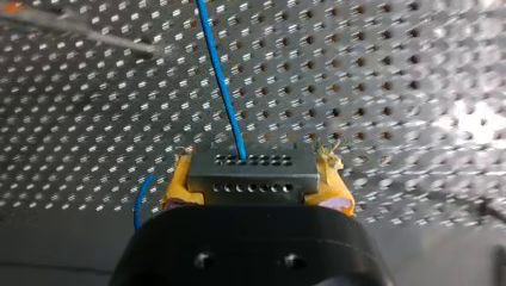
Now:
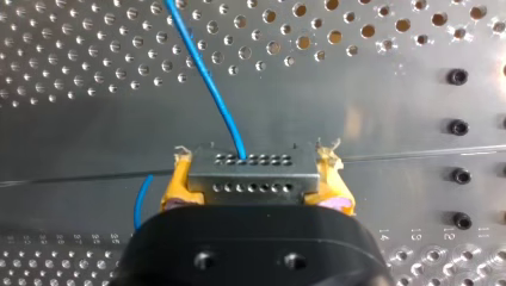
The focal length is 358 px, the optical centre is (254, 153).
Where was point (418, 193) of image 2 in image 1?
out of view
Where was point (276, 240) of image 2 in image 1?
on the gripper
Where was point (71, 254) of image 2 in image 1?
out of view
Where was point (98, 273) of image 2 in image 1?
out of view
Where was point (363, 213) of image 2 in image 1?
out of view
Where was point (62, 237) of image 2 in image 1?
out of view
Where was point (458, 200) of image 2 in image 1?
out of view
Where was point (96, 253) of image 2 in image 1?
out of view
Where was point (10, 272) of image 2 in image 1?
out of view
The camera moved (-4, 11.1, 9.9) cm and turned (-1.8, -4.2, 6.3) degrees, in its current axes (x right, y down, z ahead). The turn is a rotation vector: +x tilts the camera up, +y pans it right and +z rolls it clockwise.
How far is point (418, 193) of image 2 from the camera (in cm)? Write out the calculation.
In image 1: out of view, so can't triangulate
Depth ≈ 24.4 cm
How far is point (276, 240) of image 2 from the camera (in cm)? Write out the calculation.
In image 1: it moves with the camera, so can't triangulate
Depth ≈ 8.1 cm
